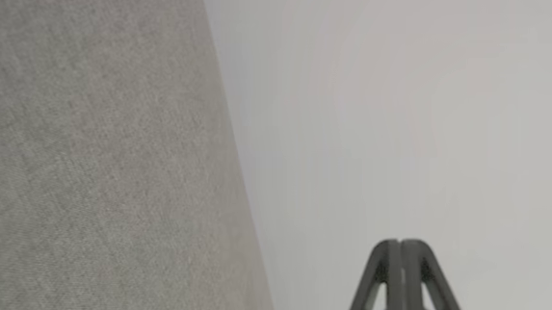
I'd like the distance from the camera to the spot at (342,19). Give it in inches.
19.9

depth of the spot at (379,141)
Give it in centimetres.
55.1

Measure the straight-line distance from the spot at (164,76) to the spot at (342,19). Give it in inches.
10.8

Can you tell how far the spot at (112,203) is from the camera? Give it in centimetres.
23.6

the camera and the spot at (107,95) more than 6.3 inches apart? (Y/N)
Y.

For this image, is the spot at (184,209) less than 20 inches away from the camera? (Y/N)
Y.

